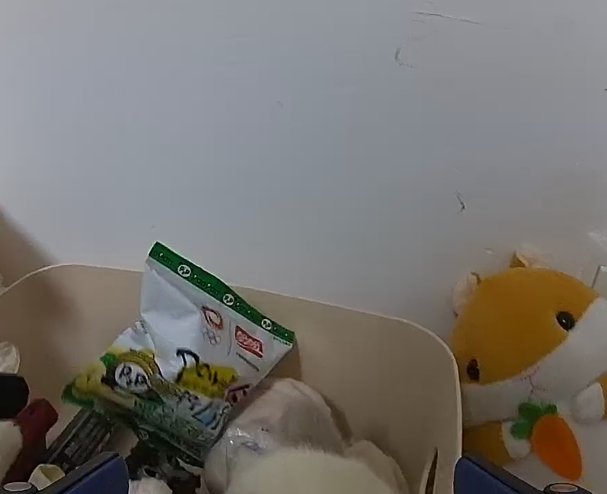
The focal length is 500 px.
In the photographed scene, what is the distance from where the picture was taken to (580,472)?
0.782 feet

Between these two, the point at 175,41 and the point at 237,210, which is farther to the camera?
the point at 237,210

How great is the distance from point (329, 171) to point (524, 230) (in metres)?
0.125

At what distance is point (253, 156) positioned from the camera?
304mm

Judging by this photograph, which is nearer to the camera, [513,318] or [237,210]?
[513,318]

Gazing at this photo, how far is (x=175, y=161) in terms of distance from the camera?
0.312 meters

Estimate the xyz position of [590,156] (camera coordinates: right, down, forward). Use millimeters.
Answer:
(169, -62, 272)

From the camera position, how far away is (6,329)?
31.1cm

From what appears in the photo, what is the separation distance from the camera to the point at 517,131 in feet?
0.900

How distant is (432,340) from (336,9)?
19.2cm

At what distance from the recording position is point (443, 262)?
12.54 inches

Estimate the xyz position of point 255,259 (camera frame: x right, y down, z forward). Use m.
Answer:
(-0.031, 0.008, 0.336)

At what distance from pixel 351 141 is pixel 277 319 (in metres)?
0.118

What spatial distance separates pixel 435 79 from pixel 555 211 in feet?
0.357

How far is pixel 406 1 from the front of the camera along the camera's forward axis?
0.252 m

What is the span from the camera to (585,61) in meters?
0.248

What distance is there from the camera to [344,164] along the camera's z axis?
0.300 m

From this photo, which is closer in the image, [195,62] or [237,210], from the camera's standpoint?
[195,62]

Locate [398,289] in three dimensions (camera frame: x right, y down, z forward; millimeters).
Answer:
(61, 26, 331)

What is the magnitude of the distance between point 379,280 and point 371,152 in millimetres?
85
